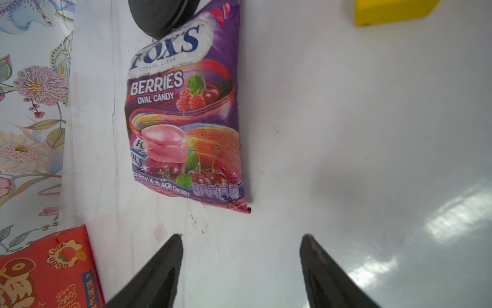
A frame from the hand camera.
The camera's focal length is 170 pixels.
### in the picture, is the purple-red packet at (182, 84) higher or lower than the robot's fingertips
Higher

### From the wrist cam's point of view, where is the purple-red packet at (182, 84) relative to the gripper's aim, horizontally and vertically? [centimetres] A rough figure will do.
4cm to the left, 7cm up

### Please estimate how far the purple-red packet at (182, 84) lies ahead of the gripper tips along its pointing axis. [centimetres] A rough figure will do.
Roughly 7cm

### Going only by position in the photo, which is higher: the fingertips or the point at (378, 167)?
The point at (378, 167)

